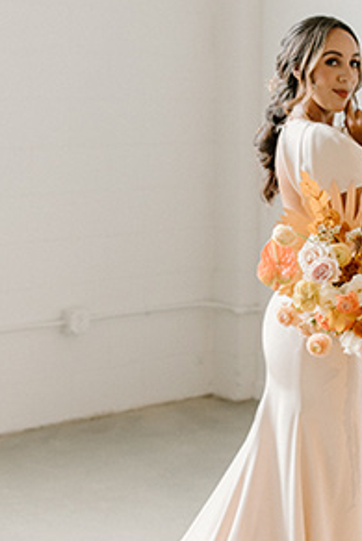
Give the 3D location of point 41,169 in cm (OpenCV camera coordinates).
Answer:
(-65, -48, 582)

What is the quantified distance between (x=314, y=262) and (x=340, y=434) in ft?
1.54

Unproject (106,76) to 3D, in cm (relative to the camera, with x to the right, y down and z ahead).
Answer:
(-36, -95, 601)

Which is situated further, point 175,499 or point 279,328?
point 175,499

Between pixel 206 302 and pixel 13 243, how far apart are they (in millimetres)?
1249

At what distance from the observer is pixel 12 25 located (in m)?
5.63

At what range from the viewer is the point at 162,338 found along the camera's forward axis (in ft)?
21.1

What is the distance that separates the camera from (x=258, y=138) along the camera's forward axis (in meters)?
3.39

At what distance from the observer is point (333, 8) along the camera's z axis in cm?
591

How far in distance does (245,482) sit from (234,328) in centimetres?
331

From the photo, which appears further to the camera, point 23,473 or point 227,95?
point 227,95

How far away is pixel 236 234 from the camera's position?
21.1 ft

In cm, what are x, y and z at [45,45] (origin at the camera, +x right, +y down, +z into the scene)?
(-63, -106, 576)

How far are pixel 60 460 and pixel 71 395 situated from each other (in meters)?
0.68

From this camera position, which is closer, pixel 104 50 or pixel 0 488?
pixel 0 488

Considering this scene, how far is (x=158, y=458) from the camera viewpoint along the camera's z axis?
17.9ft

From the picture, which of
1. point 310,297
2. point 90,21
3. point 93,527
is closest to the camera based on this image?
point 310,297

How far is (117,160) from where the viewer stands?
6.11m

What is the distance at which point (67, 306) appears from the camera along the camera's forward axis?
6.02m

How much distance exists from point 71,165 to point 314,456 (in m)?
3.08

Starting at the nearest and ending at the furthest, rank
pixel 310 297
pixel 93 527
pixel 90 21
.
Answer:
pixel 310 297 < pixel 93 527 < pixel 90 21

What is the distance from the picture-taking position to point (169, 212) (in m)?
6.37

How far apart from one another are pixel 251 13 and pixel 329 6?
513 millimetres
